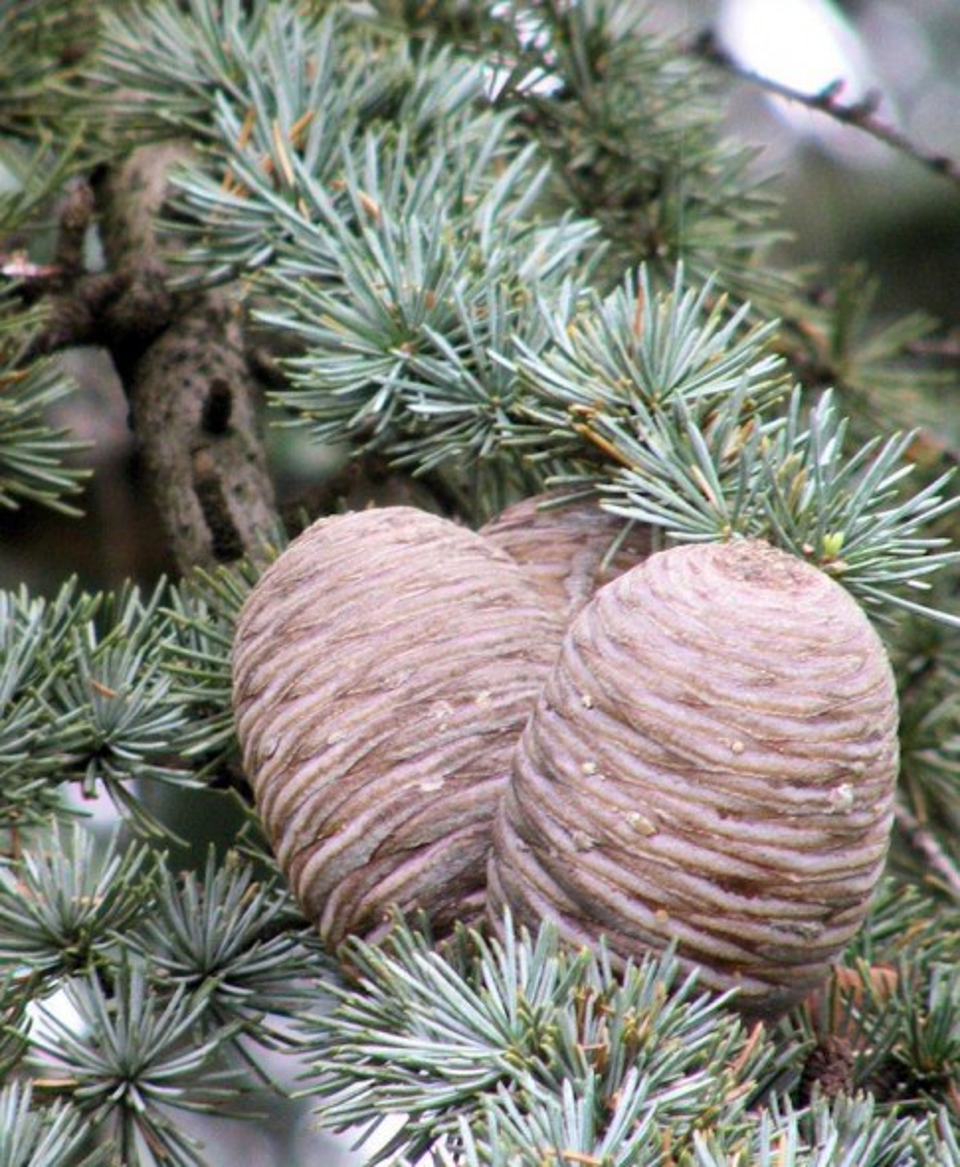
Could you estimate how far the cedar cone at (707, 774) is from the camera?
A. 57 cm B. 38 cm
B
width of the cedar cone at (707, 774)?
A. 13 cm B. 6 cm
B
